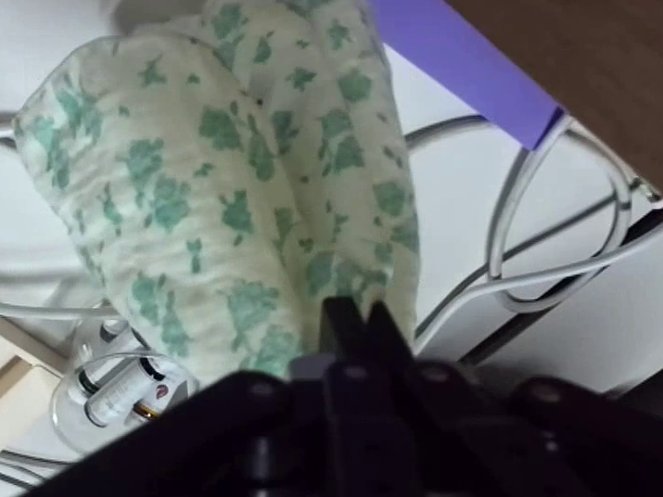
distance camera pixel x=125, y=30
Looks like 38.8 centimeters.
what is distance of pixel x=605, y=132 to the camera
I'd say 28.1 centimeters.
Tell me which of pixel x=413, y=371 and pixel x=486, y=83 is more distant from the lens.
My answer is pixel x=486, y=83.
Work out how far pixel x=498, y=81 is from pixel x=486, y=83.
Close to 0.8 centimeters.
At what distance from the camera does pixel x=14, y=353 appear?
That's 47.2 centimeters.
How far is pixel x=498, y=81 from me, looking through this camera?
Around 45.3 centimeters.
